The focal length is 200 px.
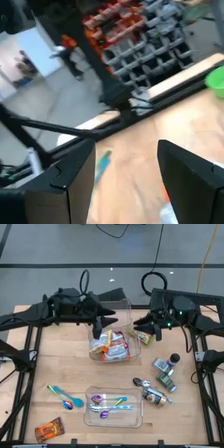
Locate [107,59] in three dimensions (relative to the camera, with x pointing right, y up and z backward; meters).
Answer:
(-0.053, 0.571, -2.218)

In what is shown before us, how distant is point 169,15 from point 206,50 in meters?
0.944

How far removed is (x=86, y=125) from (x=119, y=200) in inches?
16.41

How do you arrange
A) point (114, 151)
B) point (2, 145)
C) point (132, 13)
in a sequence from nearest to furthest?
point (114, 151)
point (132, 13)
point (2, 145)

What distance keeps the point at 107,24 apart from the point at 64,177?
7.376 feet

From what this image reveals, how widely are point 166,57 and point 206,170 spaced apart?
7.478ft

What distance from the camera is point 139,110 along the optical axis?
691 millimetres

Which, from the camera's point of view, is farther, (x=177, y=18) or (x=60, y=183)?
(x=177, y=18)

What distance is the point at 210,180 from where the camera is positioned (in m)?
0.064

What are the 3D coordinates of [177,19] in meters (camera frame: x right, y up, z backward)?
(0.655, 0.933, -2.046)

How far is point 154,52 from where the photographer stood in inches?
84.18

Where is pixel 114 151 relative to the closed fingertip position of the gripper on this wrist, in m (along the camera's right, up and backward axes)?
(0.001, -0.106, -0.519)

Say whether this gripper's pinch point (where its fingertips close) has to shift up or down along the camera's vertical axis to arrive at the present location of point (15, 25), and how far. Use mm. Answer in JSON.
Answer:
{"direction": "up", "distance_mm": 106}

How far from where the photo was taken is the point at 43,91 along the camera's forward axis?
4829 mm

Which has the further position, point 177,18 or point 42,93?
point 42,93

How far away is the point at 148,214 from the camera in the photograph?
41.3 centimetres

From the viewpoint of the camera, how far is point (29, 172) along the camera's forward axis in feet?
2.574

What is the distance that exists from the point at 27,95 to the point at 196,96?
4.848m

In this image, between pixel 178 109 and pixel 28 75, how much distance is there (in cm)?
460.8

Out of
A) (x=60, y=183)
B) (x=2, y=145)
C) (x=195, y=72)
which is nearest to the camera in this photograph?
(x=60, y=183)

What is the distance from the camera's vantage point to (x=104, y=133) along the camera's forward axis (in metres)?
0.713

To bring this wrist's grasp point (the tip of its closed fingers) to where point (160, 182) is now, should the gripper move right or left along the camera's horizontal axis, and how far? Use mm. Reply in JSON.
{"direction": "right", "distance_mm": 102}

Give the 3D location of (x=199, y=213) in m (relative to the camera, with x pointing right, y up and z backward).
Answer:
(0.030, -0.035, -0.069)

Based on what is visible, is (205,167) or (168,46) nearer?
(205,167)

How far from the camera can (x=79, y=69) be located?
2706mm

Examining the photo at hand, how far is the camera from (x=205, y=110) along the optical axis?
56.5 cm

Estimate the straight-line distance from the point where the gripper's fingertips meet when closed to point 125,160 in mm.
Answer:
479
